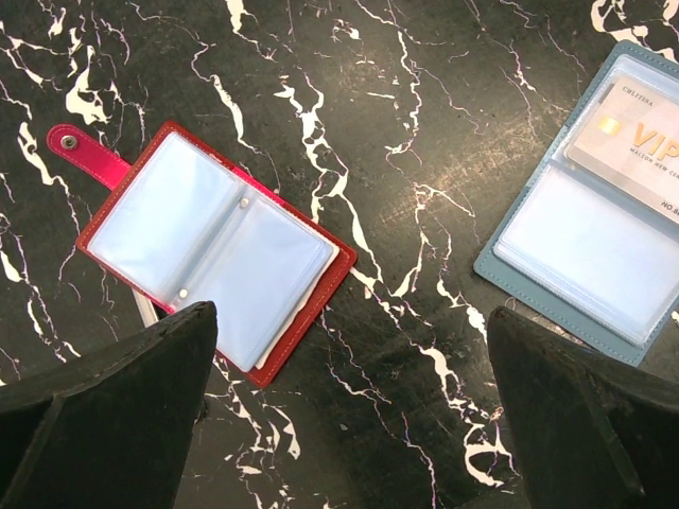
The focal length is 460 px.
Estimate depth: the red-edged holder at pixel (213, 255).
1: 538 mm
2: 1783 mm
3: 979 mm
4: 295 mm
4

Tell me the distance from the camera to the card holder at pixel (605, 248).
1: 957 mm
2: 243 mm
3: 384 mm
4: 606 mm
2

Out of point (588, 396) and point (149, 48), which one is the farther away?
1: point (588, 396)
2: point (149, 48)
2

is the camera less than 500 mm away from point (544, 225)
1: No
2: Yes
2

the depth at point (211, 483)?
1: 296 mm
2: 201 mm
1

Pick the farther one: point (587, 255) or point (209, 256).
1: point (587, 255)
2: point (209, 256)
2

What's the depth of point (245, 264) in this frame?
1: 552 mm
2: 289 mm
2

